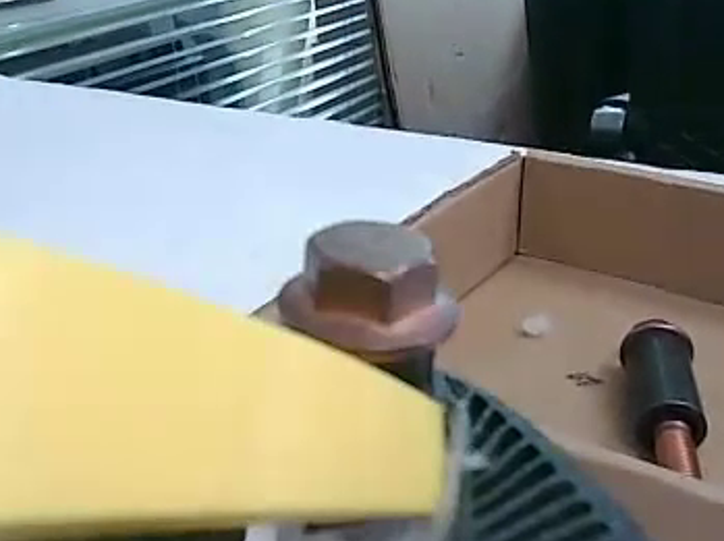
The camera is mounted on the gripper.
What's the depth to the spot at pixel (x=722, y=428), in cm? 27.2 cm
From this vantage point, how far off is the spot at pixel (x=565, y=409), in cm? 28.6 cm
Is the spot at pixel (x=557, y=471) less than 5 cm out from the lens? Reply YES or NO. NO
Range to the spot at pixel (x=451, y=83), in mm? 1665 mm
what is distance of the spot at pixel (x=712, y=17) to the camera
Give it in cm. 72.5 cm
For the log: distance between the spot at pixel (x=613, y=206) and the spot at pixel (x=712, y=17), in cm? 45.3 cm
